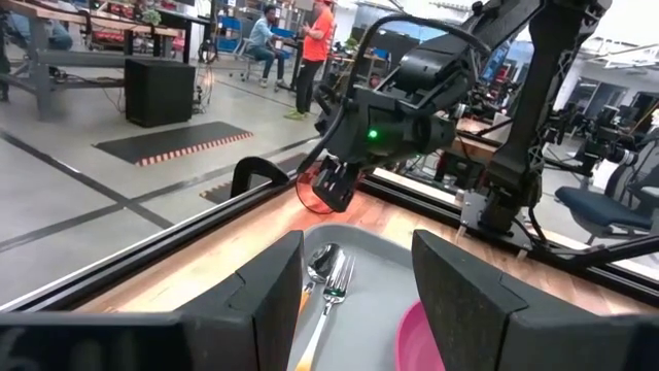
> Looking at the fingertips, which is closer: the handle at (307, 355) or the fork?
handle
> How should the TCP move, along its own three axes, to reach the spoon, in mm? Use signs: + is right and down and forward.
[-21, 169, 266]
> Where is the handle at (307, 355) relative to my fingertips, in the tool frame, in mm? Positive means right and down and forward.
[-33, 188, 134]
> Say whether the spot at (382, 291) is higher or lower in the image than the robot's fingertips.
lower
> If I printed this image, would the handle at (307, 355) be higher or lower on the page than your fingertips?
lower
